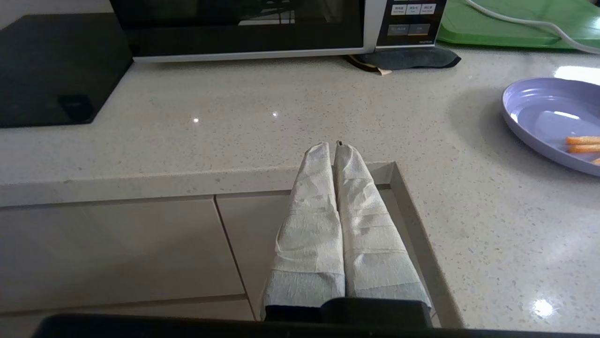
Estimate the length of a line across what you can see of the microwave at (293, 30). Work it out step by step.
Actual size ≈ 48.2 cm
Edge pixels: (123, 30), (437, 30)
Size in pixels = 437 - 123 = 314 px
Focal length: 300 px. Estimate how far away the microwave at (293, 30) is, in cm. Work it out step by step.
Depth = focal length × actual size / size in pixels = 300 × 48.2 / 314 = 46.1 cm
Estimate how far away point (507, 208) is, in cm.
30.4
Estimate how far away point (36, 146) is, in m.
0.381
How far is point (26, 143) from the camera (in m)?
0.385
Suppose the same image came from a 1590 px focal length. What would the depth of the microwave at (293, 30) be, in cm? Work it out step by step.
Depth = focal length × actual size / size in pixels = 1590 × 48.2 / 314 = 244.1 cm
